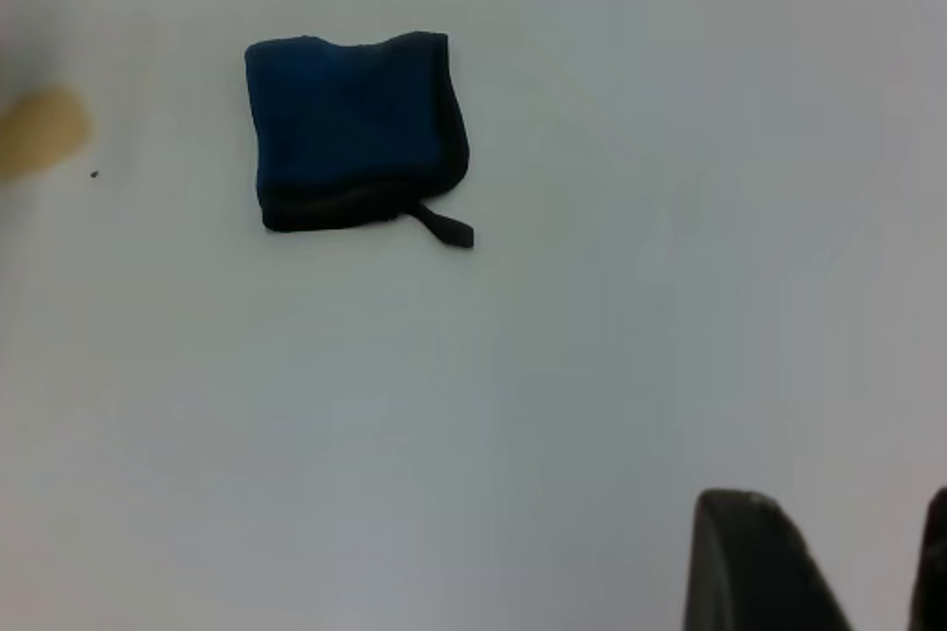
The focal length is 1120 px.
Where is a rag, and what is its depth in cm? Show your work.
Position in the image: (354, 126)
Edges: (257, 150), (466, 137)
Size in the image = √((466 - 257)² + (150 - 137)²) = 209 px
Actual size ≈ 10.6 cm
Distance = focal length · actual size / size in the image = 1120 · 10.6 / 209 = 56.8 cm
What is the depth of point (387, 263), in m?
0.545
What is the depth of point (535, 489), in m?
0.477
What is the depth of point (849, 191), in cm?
55.3
